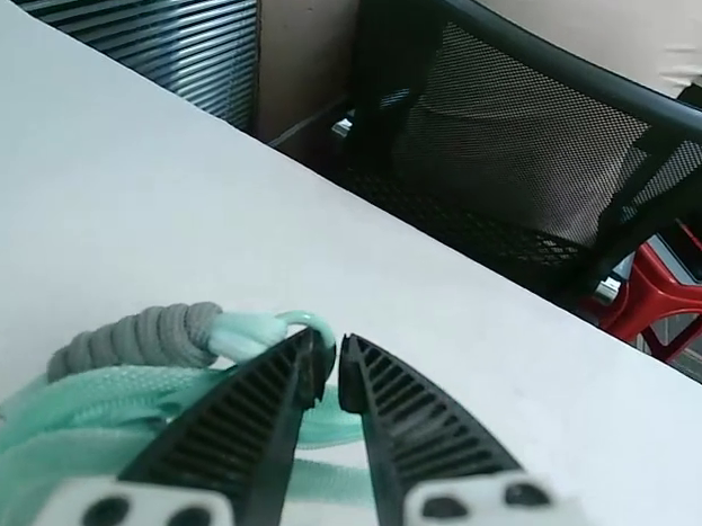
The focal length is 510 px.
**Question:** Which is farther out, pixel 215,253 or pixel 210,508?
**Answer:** The farther one is pixel 215,253.

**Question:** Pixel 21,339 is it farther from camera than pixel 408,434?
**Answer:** yes

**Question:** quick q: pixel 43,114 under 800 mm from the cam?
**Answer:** yes

